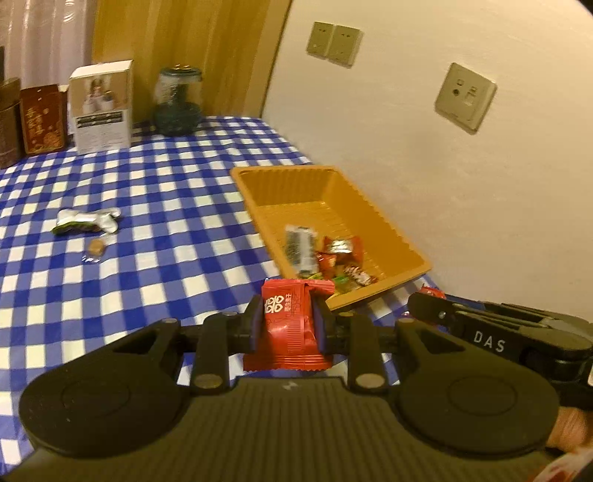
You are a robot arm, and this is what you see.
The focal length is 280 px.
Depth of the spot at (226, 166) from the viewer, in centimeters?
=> 54.5 cm.
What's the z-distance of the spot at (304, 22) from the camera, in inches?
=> 22.2 in.
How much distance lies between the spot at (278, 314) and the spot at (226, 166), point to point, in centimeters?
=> 46.3 cm.
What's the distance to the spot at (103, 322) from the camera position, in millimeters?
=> 249 mm.
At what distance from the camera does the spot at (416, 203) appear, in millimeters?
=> 439 mm.
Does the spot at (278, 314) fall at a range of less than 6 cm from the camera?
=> No.
